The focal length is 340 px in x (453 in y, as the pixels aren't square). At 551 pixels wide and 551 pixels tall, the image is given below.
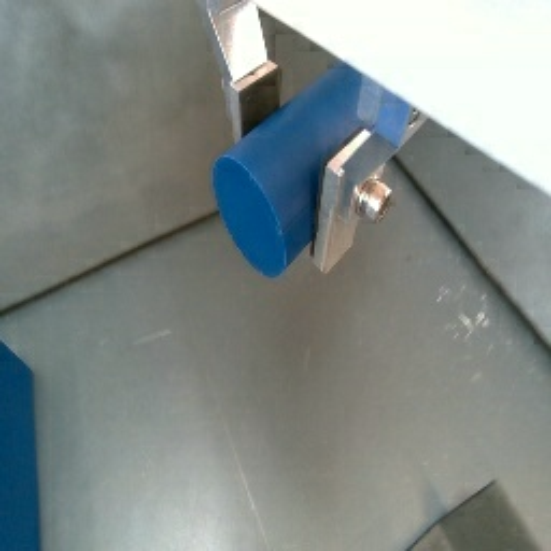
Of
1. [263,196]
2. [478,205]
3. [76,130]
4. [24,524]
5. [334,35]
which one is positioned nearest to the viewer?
[334,35]

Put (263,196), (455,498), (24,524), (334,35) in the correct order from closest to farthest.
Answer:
(334,35), (263,196), (24,524), (455,498)

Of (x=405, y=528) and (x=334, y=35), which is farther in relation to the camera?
(x=405, y=528)

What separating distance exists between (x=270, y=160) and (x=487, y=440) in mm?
232

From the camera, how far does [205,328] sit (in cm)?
27.4

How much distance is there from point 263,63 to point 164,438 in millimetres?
193

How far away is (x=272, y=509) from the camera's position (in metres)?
0.219

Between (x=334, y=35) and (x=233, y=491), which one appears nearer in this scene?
(x=334, y=35)

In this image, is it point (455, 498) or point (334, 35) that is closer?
point (334, 35)

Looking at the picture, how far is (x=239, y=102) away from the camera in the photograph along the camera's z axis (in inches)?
5.30

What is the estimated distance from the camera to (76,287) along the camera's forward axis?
0.286 metres

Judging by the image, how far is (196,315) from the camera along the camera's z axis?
27.9cm

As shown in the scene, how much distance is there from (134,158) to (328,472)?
24.2 centimetres

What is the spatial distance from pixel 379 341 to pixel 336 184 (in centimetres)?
18.8

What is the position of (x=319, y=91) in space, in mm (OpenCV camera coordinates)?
(21, -59, 142)

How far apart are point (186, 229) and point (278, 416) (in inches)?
6.19

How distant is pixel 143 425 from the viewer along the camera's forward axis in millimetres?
239

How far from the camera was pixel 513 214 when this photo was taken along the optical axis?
0.291m

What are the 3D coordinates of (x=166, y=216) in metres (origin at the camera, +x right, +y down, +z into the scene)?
(-0.092, -0.042, 0.304)

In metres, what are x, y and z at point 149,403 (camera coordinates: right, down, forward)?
(-0.087, 0.069, 0.246)

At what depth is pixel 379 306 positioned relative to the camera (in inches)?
11.34

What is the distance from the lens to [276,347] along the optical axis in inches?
10.57

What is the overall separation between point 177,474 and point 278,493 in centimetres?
6.9
